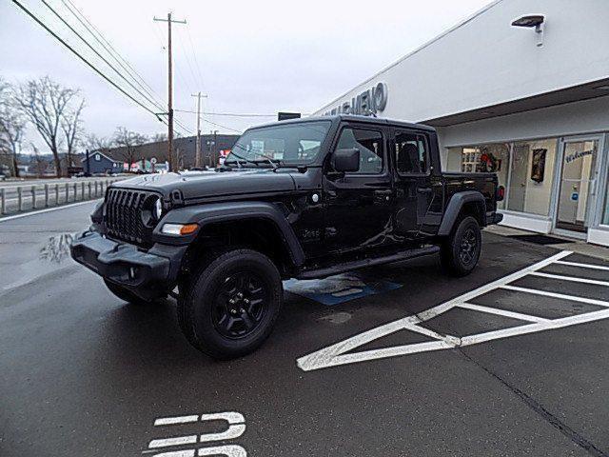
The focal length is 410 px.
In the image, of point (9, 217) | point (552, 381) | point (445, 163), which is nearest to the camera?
point (552, 381)

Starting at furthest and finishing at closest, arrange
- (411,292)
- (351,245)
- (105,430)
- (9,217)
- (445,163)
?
(445,163)
(9,217)
(411,292)
(351,245)
(105,430)

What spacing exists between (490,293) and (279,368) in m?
3.15

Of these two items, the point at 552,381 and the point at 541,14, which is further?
the point at 541,14

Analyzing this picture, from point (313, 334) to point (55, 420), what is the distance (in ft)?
6.80

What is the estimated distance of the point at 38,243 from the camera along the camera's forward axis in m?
8.19

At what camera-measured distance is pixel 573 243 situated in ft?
28.4

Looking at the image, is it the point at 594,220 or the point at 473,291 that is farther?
the point at 594,220

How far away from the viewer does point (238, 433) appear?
7.85ft

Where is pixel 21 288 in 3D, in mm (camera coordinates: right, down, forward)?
(-3530, 753, 5160)

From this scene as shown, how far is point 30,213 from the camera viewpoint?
12.9 m

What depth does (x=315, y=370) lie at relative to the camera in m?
3.15

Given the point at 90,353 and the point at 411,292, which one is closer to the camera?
the point at 90,353

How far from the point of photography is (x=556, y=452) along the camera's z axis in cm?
224

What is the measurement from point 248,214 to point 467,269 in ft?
12.5

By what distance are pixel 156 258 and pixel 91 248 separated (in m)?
0.95

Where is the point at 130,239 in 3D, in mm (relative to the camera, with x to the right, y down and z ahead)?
(-1408, 89, 3355)

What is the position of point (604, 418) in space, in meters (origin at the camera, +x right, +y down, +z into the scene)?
(1.86, 1.18, 2.56)

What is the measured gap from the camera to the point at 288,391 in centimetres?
285

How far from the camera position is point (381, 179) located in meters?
4.40

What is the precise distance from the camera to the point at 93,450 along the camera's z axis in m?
2.23

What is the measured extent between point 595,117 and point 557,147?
1.20 meters

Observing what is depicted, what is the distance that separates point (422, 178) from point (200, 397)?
3494 mm
